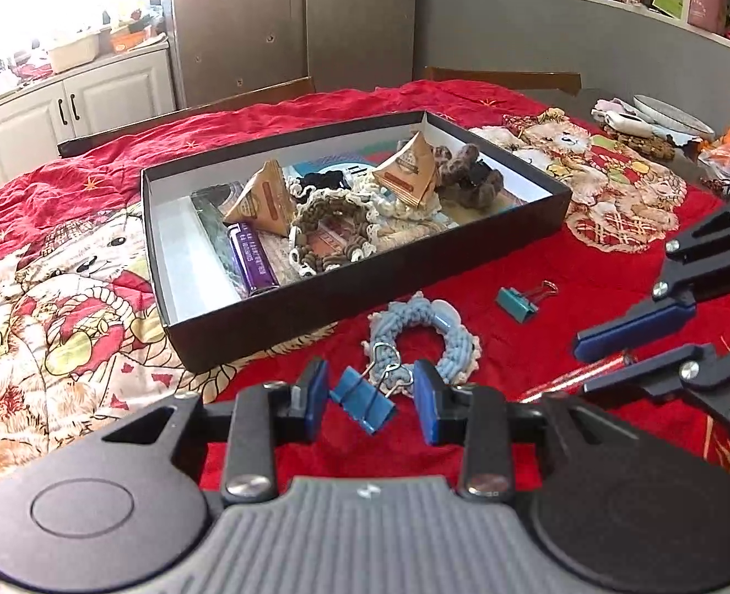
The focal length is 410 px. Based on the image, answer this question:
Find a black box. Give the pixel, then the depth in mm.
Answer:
(353, 289), 240 mm

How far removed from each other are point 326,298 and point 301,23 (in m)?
1.324

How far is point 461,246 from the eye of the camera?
10.49 inches

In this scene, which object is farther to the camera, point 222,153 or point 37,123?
point 37,123

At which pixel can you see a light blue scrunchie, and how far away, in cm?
[425,340], 24.0 cm

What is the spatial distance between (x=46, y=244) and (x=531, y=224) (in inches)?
17.26

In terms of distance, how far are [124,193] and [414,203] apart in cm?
30.3

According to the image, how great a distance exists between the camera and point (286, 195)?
0.299m

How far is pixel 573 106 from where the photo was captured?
705 mm

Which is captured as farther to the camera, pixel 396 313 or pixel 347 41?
pixel 347 41

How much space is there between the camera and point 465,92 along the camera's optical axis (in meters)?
0.618

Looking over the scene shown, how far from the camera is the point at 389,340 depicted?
22.2cm

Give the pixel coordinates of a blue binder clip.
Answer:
(362,405)

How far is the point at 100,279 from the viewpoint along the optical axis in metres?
0.274

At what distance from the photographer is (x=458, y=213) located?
13.13 inches

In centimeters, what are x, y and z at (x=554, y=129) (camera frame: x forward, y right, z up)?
(52.3, 28.1, 24.3)

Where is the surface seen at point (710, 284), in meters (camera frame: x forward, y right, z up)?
(0.135, 0.155, 0.002)

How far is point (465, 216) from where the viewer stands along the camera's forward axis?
0.329 meters

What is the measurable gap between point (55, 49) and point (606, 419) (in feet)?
6.260

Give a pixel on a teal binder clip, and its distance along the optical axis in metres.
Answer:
(518,301), 0.254 metres

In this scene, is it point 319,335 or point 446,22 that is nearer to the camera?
point 319,335
